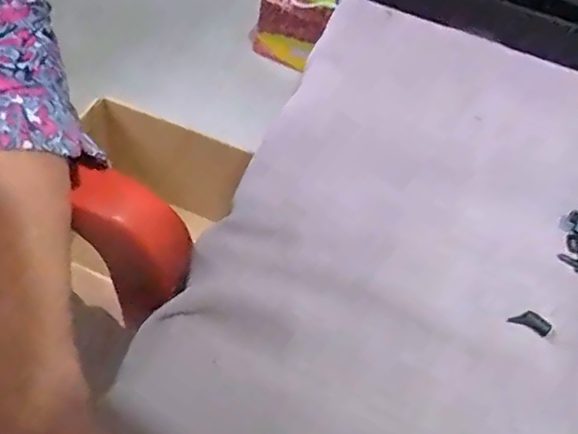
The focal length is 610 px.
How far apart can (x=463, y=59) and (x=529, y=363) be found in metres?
0.213

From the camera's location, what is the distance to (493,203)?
34.9 cm

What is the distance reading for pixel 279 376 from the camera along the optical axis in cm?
26.5

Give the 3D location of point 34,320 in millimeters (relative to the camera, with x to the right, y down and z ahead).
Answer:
(-98, 40, 225)

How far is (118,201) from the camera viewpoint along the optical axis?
13.06 inches

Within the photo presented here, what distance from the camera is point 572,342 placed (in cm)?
29.8

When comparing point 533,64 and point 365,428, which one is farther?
point 533,64

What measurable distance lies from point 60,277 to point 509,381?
19.9 cm

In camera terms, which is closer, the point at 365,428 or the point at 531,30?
the point at 365,428

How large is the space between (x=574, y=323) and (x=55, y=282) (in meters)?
0.240

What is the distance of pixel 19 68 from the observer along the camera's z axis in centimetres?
27.9

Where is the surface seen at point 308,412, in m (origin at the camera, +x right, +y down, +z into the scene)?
(0.008, 0.083, 0.259)

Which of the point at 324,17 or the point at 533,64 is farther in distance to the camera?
the point at 324,17

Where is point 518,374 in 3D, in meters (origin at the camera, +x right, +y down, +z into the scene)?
(0.101, 0.070, 0.281)

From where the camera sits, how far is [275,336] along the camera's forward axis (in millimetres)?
271

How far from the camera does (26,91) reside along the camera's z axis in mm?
278

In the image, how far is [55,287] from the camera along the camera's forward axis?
238 millimetres

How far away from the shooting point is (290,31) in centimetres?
108.9

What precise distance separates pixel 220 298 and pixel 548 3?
11.26 inches

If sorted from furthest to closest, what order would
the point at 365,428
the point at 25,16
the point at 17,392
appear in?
the point at 25,16, the point at 365,428, the point at 17,392

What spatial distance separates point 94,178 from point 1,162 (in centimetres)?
8.2

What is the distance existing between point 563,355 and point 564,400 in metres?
0.024

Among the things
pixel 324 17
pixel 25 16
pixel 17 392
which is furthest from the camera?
pixel 324 17
